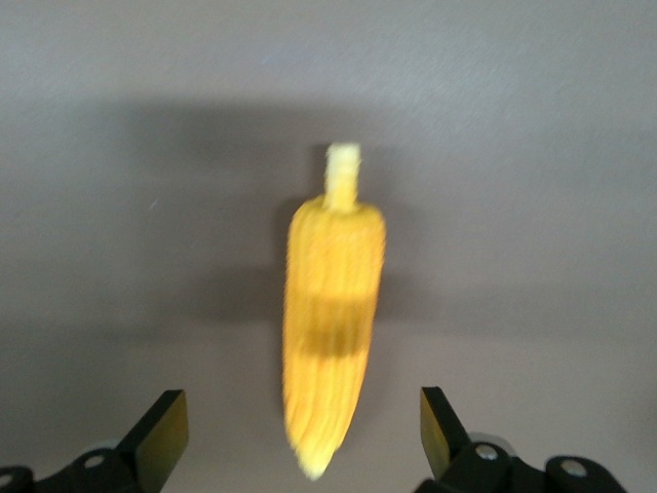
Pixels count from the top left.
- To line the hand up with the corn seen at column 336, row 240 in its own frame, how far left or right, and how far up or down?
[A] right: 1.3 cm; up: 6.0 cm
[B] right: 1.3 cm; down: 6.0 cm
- [A]
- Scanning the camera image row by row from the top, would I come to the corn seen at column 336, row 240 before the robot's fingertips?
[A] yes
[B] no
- [A]
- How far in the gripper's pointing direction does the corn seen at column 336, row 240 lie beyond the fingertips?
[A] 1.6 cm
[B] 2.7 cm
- [B]
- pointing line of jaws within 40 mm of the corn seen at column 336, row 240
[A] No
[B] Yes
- [A]
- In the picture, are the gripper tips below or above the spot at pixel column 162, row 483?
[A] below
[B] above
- [B]
